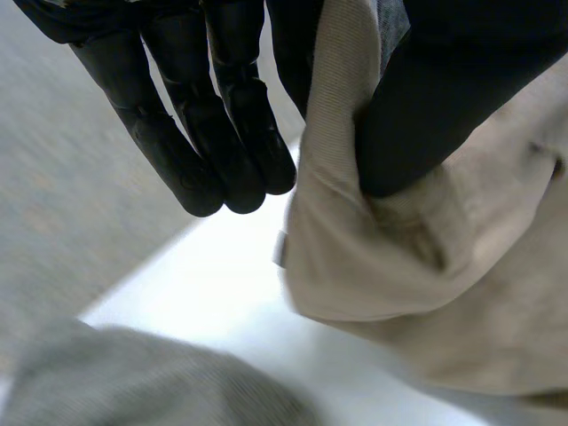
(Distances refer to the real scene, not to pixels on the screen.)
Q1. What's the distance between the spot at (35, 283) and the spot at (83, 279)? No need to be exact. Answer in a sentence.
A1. Going straight from the spot at (35, 283) to the spot at (83, 279) covers 6 cm.

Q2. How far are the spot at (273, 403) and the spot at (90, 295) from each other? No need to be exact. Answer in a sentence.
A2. The spot at (273, 403) and the spot at (90, 295) sit about 45 cm from each other.

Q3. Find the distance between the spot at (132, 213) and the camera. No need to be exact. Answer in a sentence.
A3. From the lens, the spot at (132, 213) is about 57 cm away.

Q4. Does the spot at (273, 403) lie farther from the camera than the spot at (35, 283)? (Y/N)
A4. N

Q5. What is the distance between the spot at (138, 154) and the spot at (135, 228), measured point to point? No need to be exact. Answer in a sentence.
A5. The real-world distance between the spot at (138, 154) and the spot at (135, 228) is approximately 12 cm.

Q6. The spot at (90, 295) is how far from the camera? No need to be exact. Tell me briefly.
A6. The spot at (90, 295) sits 56 cm from the camera.

